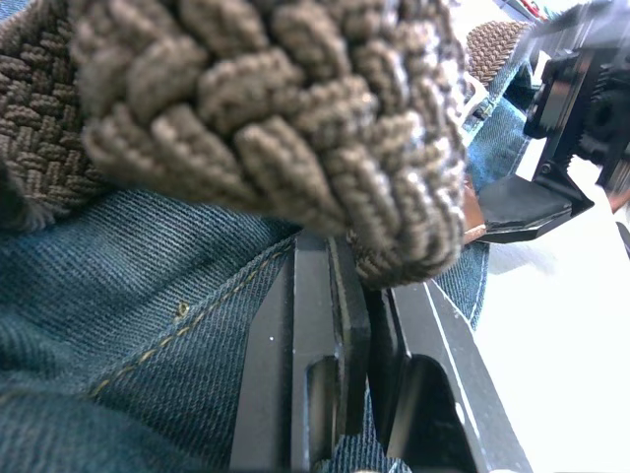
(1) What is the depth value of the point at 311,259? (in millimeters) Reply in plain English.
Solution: The camera sees the point at 311,259 at a depth of 73 millimeters.
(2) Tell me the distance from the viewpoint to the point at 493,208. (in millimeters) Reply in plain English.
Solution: The distance between the lens and the point at 493,208 is 164 millimeters.
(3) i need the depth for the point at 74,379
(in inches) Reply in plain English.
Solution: Along the camera's viewing axis, the point at 74,379 is 2.9 inches out.
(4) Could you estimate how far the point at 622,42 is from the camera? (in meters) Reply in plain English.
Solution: The point at 622,42 appears at a camera distance of 0.150 meters.
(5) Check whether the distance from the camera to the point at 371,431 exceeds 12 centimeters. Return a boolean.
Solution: False
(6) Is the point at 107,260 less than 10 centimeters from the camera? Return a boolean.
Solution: True
